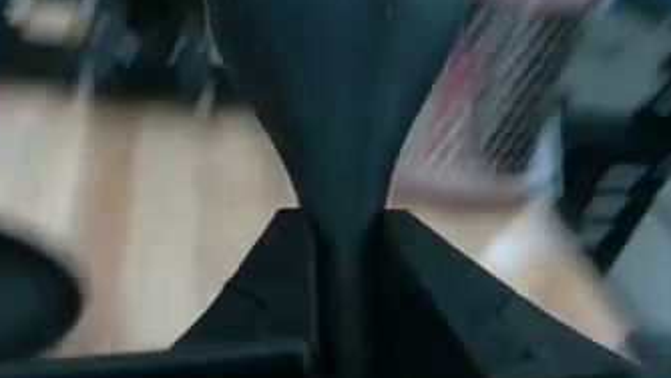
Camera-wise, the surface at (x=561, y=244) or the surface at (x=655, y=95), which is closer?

the surface at (x=561, y=244)

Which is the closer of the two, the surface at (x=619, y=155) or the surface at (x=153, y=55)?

the surface at (x=153, y=55)

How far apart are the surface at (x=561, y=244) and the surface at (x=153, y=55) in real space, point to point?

39 centimetres

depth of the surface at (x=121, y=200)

47 centimetres

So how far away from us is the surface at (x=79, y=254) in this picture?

42 centimetres

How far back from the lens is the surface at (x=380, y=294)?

9 centimetres

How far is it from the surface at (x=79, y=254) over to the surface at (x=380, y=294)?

37 centimetres

